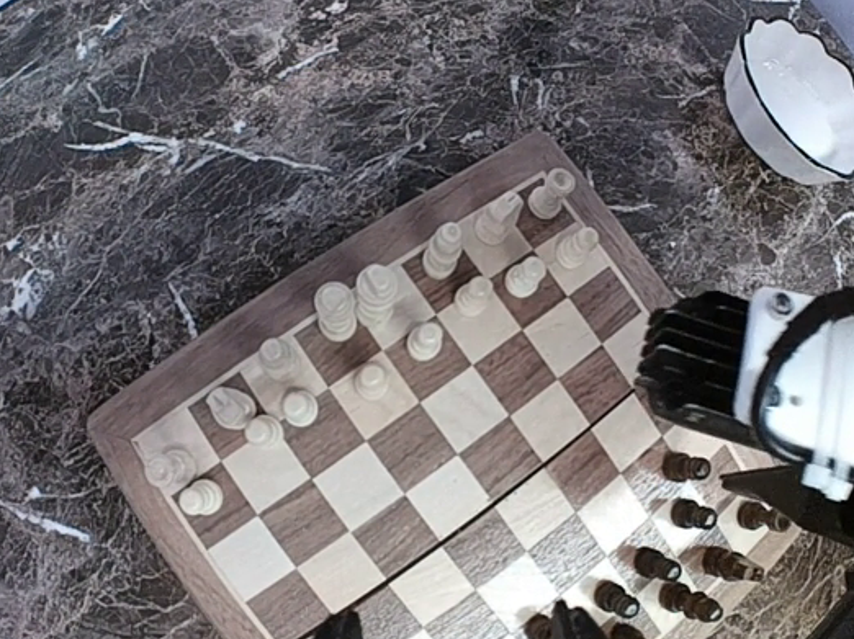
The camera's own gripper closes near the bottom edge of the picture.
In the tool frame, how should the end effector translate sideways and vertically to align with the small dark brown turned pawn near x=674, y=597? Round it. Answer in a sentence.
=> Move 11 cm right and 13 cm down.
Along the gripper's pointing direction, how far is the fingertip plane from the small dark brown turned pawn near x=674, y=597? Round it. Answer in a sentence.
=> I'd say 11 cm.
